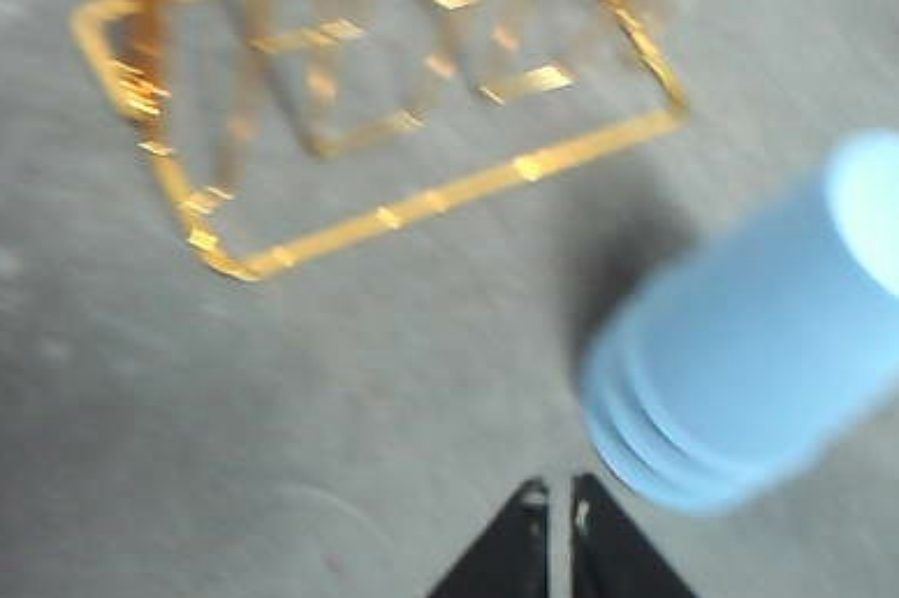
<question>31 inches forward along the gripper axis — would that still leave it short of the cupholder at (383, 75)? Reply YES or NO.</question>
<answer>NO</answer>
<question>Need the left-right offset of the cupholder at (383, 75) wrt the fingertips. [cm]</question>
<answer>7.6 centimetres left</answer>
